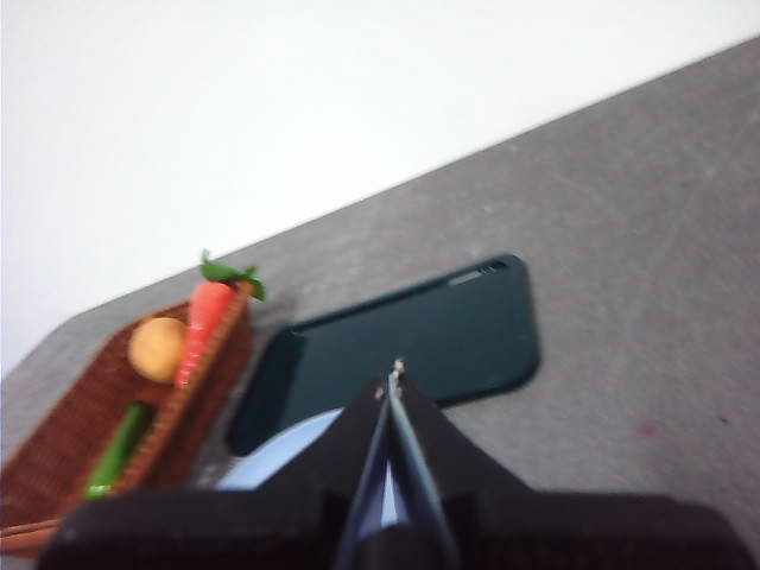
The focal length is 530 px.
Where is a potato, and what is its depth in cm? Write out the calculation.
Pixel: (157, 341)
Endpoints: (147, 377), (164, 317)
Size in the image = √((164 - 147)² + (377 - 317)²) = 62 px
Real size ≈ 6.2 cm
Depth = focal length × real size / size in the image = 530 × 6.2 / 62 = 53.0 cm
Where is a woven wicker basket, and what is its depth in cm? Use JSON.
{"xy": [43, 480], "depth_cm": 47.8}
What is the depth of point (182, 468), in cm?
43.6
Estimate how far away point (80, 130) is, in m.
0.781
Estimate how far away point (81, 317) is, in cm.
96.7
